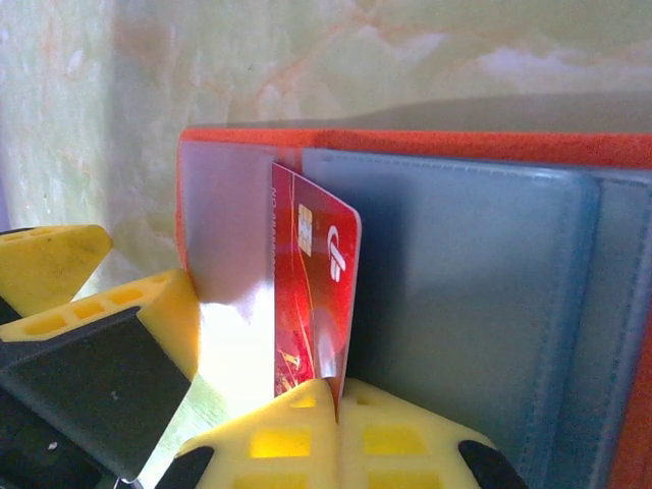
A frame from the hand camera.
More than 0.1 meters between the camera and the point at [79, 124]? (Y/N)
Y
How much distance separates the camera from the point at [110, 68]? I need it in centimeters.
18.3
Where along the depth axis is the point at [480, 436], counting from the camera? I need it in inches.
2.6
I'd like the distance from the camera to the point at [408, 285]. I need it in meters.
0.080
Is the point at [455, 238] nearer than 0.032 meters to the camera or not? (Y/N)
N
